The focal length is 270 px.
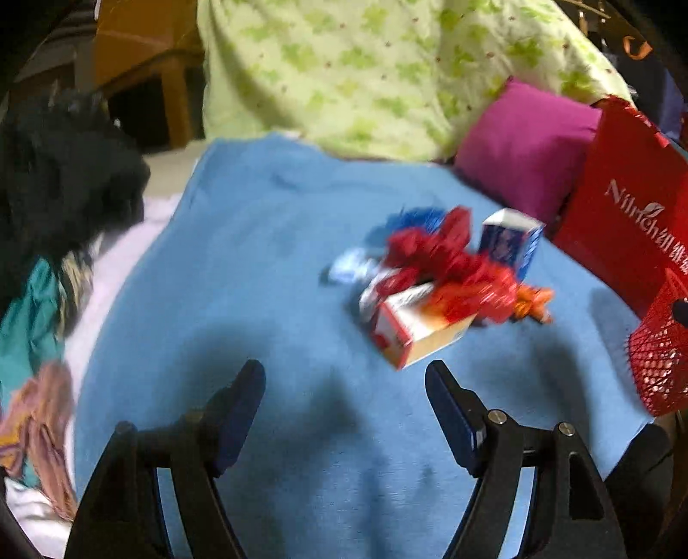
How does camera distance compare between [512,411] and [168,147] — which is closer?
[512,411]

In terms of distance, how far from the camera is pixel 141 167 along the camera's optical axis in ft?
1.429

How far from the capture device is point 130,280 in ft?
0.980

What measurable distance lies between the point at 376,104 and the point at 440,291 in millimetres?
799

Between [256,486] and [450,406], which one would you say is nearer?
[450,406]

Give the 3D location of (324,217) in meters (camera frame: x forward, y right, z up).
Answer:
(0.409, -0.030, 0.124)

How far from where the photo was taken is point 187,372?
0.215 meters

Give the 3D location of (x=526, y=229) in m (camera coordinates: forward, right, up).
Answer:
(0.229, 0.196, 0.070)

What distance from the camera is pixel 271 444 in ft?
0.579

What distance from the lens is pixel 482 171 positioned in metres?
0.517

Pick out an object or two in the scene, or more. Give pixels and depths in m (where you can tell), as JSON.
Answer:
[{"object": "red mesh basket", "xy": [658, 344]}, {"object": "blue-and-white box", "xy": [509, 239], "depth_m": 0.243}, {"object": "green-patterned quilt", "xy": [387, 73], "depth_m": 0.663}, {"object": "red paper bag", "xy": [623, 215]}, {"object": "magenta pillow", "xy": [524, 142], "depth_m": 0.382}, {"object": "orange wrapper", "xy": [533, 301], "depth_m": 0.251}]

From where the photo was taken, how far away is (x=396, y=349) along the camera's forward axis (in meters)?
0.218

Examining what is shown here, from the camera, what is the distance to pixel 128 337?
233 millimetres

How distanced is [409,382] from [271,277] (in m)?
0.196

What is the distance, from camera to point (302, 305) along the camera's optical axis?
28.0cm

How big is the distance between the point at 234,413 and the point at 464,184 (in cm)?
67.8

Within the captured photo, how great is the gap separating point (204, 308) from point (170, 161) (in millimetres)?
578

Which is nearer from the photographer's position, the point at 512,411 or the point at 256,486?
the point at 256,486
